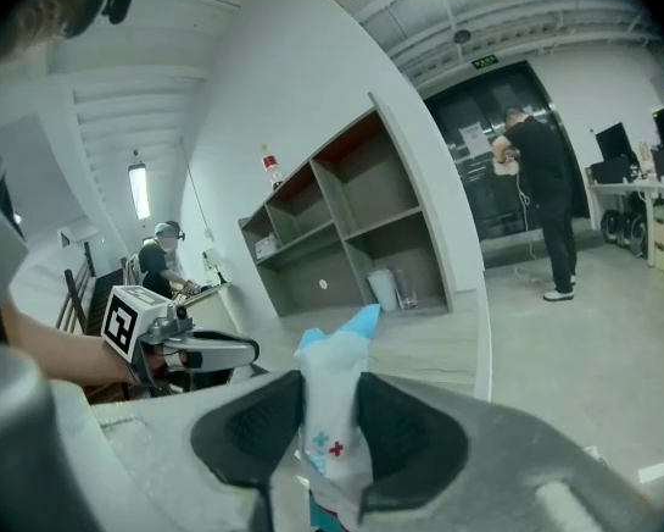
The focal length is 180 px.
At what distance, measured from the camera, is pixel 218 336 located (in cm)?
20.5

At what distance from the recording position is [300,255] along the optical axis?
2.965 ft

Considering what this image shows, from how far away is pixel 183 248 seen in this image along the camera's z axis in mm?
2770

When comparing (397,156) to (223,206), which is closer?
(397,156)

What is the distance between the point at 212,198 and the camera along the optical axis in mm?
1403

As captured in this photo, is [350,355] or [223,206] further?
[223,206]

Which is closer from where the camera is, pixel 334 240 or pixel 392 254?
pixel 392 254

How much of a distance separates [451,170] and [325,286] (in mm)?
680

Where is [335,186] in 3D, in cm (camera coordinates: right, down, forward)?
(1.2, -27.5, 60.9)

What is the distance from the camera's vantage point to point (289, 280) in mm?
1045

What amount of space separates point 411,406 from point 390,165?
61.3cm

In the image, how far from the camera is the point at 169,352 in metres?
0.148

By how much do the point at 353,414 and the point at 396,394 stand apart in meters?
0.039

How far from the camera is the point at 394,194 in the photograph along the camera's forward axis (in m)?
0.546

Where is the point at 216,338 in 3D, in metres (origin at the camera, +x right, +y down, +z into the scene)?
(-0.151, 0.092, 0.204)

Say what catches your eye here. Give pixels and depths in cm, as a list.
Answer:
- small white-and-blue soft packet [336, 422]: 8.7 cm

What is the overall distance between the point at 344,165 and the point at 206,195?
1511mm

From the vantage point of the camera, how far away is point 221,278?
1.589 metres
